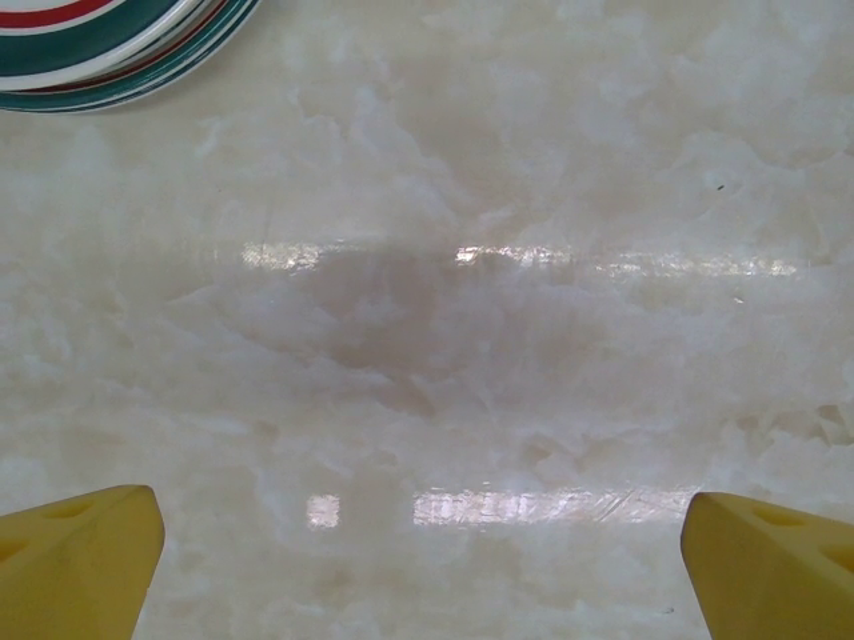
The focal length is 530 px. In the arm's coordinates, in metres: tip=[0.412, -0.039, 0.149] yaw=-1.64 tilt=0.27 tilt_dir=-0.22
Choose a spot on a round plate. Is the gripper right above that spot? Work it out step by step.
Round plate: at (51, 59)
Going straight down, the gripper lands at: (409, 347)
Offset right in the picture ≈ -0.113 m
Offset up in the picture ≈ 0.103 m
Picture right, in the arm's axes = (cos(yaw), sin(yaw)) = (cos(-1.64), sin(-1.64)) = (-0.069, -0.998)
Picture up, in the arm's axes = (-sin(yaw), cos(yaw)) = (0.998, -0.069)
Move = offset right × picture right + offset up × picture up = -0.113 × (-0.069, -0.998) + 0.103 × (0.998, -0.069) = (0.111, 0.106) m
New position = tip + move = (0.412, -0.039) + (0.111, 0.106) = (0.523, 0.067) m
Distance to move = √(0.111² + 0.106²) = 0.153 m
Lined up (within 0.02 m)? 0.153 ≥ 0.02, so no
